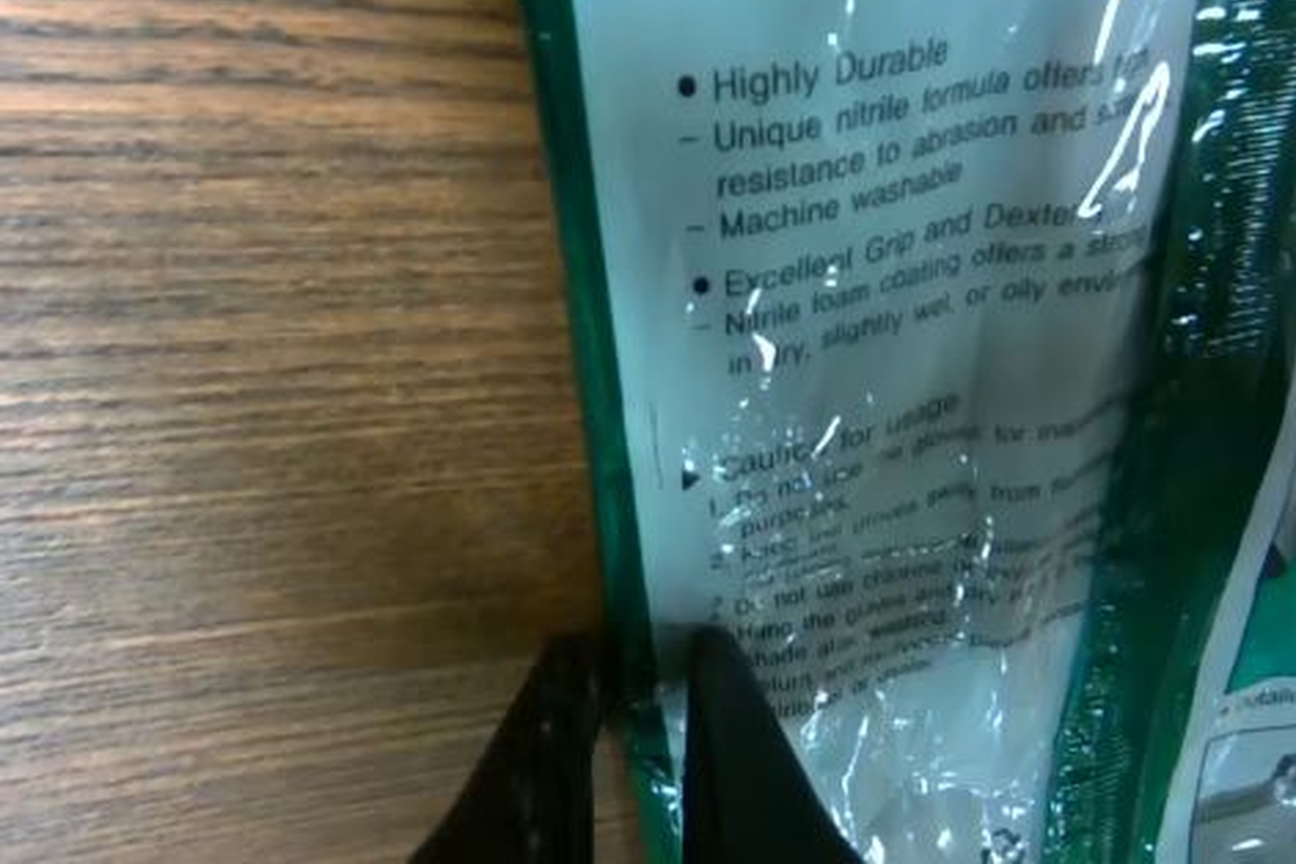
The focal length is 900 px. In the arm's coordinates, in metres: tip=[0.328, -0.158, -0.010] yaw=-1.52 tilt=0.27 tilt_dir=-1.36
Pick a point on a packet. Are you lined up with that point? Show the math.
Packet: at (862, 56)
Where the gripper would land: (628, 687)
Error right in the image ≈ 0.018 m
Error up in the image ≈ 0.064 m
Image right, in the arm's axes = (cos(yaw), sin(yaw)) = (cos(-1.52), sin(-1.52)) = (0.051, -0.999)
Image up, in the arm's axes = (-sin(yaw), cos(yaw)) = (0.999, 0.051)
Move = error right * image right + error up * image up = 0.018 * (0.051, -0.999) + 0.064 * (0.999, 0.051) = (0.065, -0.015) m
New position = tip + move = (0.328, -0.158) + (0.065, -0.015) = (0.393, -0.173) m
Distance to move = sqrt(0.065^2 + (-0.015)^2) = 0.067 m
Lined up (within 0.02 m)? 0.067 >= 0.02, so no
